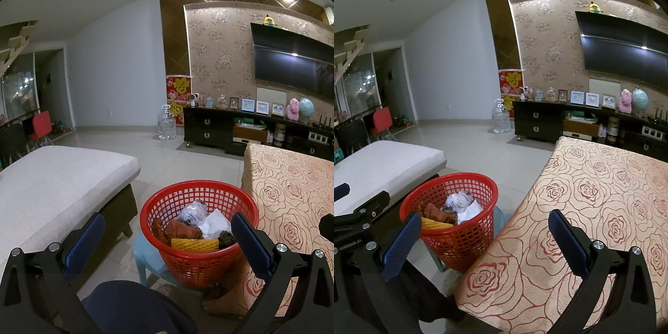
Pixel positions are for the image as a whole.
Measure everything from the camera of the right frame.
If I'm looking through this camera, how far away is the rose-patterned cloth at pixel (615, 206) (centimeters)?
Approximately 31.7 centimeters.
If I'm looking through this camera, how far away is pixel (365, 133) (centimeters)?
Approximately 159.5 centimeters.
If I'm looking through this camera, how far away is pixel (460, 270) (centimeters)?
Approximately 31.6 centimeters.
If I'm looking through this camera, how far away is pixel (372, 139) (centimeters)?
Approximately 187.2 centimeters.
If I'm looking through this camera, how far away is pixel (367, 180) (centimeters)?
Approximately 44.4 centimeters.
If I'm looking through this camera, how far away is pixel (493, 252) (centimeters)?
Approximately 25.9 centimeters.
